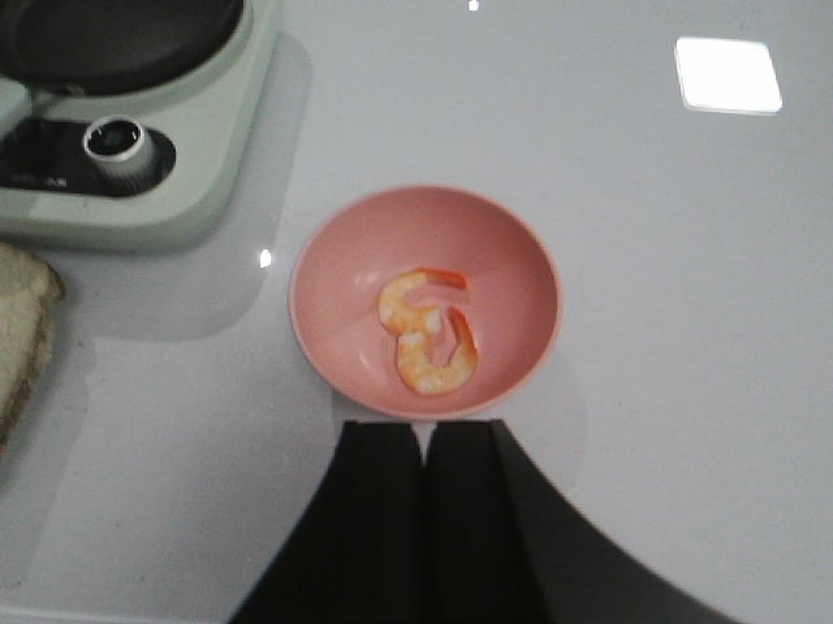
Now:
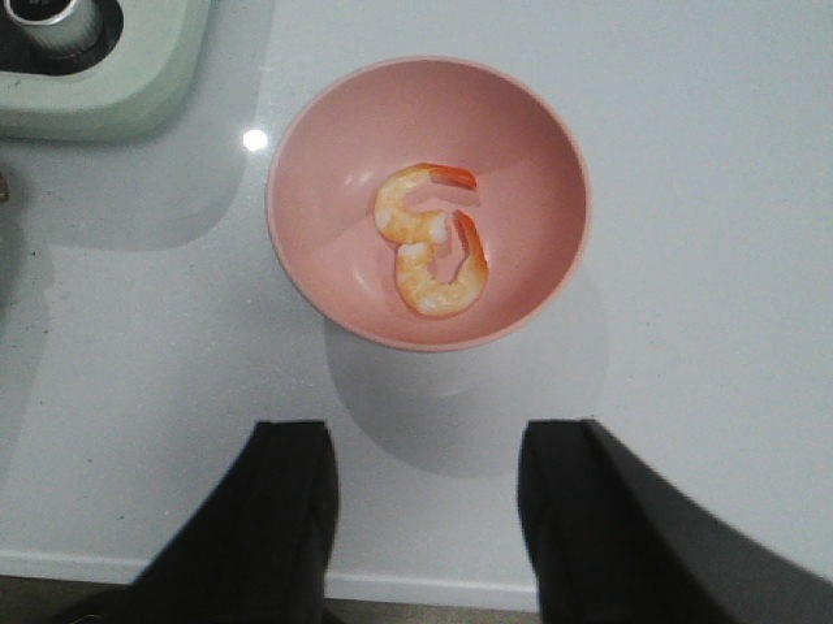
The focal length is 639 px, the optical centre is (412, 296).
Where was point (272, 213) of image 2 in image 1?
[294, 305]
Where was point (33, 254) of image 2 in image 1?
[78, 344]
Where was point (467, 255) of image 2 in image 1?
[459, 343]
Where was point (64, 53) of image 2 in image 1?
[126, 181]
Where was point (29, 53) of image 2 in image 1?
[97, 180]
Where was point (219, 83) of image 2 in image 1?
[248, 204]
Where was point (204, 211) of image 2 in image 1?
[231, 308]
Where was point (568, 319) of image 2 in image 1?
[548, 402]
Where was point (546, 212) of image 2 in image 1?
[524, 307]
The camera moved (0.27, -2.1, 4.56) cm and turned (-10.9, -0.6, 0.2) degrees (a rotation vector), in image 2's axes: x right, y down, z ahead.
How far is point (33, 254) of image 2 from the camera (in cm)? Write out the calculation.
Same point in image 1: (78, 344)
Lens distortion: small
Without the rotation = (78, 344) rotated by (10.9, 0.6, -0.2) degrees = (85, 223)
Disparity in x = 85 − 33 = 52 px
Pixels from centre = 85 − 412 = -327 px
Depth = (focal length × move right − pixels from centre × move ahead) / disparity = (639 × 0.27 − (-327) × 4.56) / 52 = (172.53 − (-1491.12)) / 52 = 1663.65 / 52 = 32.0 cm
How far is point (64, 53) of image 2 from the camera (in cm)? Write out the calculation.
Same point in image 1: (126, 181)
Lens distortion: small
Without the rotation = (126, 181) rotated by (10.9, 0.6, -0.2) degrees = (118, 51)
Disparity in x = 118 − 64 = 54 px
Pixels from centre = 118 − 412 = -294 px
Depth = (focal length × move right − pixels from centre × move ahead) / disparity = (639 × 0.27 − (-294) × 4.56) / 54 = (172.53 − (-1340.64)) / 54 = 1513.17 / 54 = 28.0 cm
